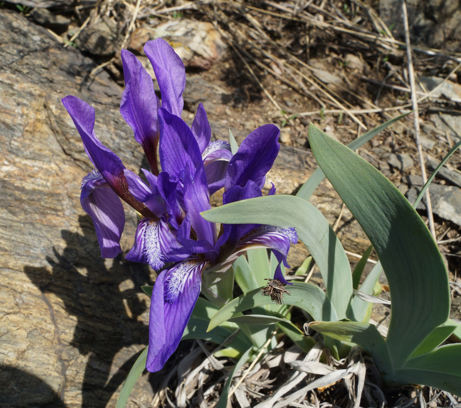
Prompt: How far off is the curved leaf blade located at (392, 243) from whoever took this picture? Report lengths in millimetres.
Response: Approximately 139 millimetres.

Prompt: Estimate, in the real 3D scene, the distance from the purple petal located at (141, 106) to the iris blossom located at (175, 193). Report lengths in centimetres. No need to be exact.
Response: Around 4 centimetres.

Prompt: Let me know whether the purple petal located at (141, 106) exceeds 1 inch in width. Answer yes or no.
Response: No

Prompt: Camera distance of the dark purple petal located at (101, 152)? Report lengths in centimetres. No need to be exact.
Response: Close to 14 centimetres.

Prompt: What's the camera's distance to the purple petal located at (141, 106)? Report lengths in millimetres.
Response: Close to 152 millimetres.

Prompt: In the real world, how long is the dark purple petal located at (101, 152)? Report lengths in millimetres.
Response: 48 millimetres.

